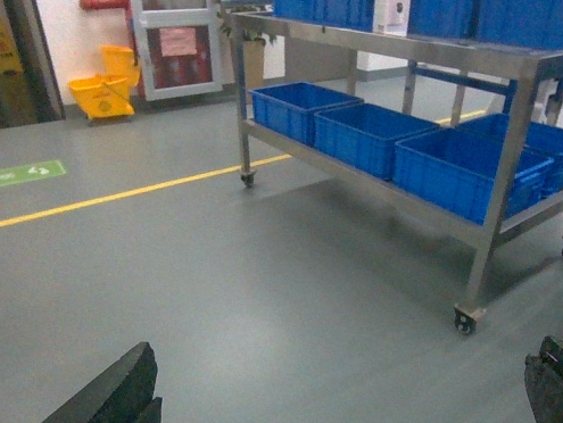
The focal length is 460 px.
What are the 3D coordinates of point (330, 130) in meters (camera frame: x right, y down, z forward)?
(0.201, -0.330, 1.900)

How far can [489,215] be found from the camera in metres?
1.31

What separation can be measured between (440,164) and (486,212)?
0.21 m

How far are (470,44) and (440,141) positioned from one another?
1.520 feet

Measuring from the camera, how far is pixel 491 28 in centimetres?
148.0

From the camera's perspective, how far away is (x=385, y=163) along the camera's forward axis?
1691mm

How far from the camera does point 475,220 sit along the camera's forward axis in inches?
55.67

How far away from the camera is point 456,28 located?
156.0 centimetres

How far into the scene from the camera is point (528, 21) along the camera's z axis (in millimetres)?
1378

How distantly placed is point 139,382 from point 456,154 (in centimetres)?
186.1

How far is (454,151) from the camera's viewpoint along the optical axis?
70.75 inches

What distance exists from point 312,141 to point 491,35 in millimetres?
824

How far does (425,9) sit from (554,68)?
602 mm

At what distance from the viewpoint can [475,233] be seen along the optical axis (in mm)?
1378

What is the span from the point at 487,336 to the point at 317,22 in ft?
4.64

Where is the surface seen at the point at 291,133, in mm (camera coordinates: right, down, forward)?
(50, -355, 2146)

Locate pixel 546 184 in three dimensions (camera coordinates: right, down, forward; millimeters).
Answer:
(921, -94, 1557)

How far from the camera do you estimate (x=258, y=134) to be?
232.8 cm
